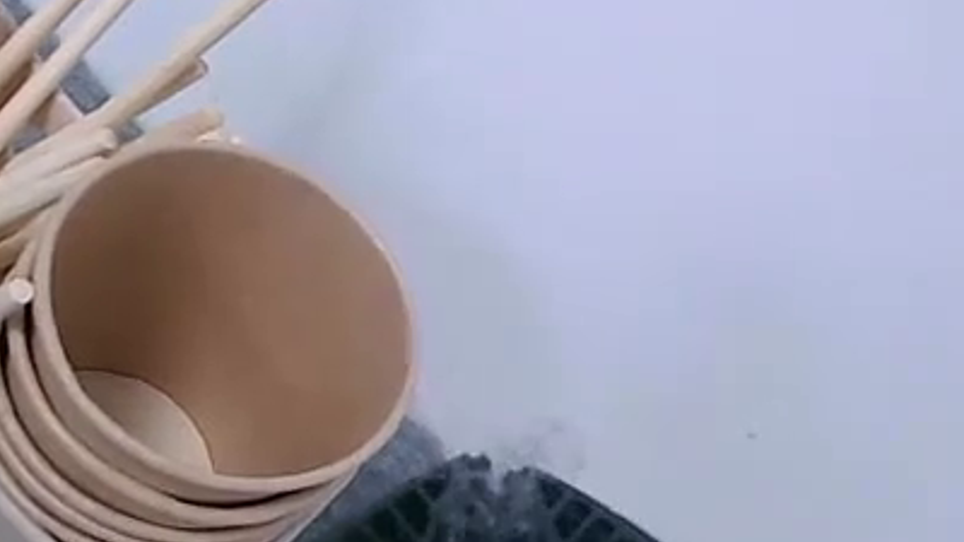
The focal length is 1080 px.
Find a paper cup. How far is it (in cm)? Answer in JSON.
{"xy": [201, 273], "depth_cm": 25.0}
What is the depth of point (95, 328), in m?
0.260
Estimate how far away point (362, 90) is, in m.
0.421
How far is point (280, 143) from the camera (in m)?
0.446
